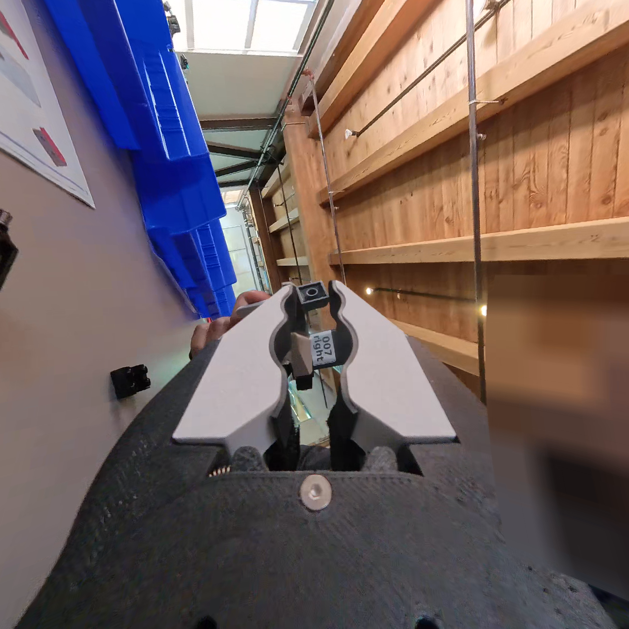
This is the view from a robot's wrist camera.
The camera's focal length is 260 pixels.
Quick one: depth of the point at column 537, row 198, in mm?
2166 mm

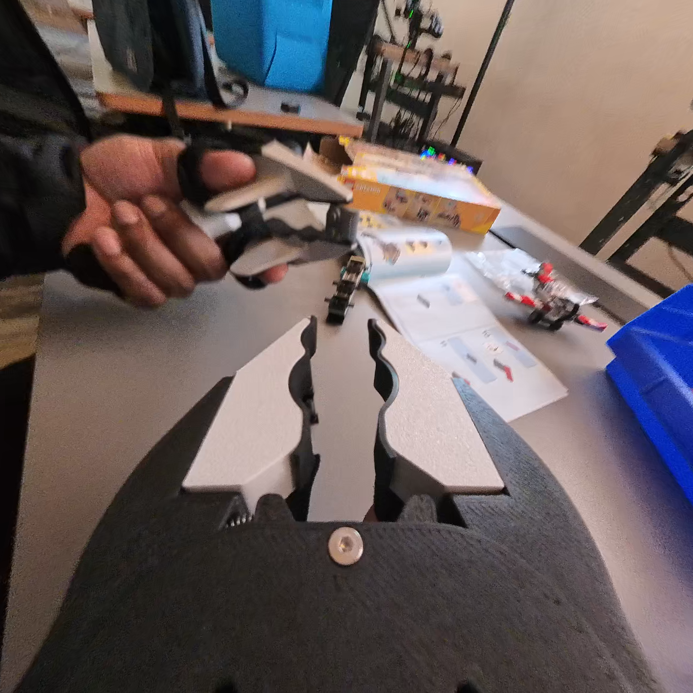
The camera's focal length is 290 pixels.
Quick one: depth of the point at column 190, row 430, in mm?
75 mm

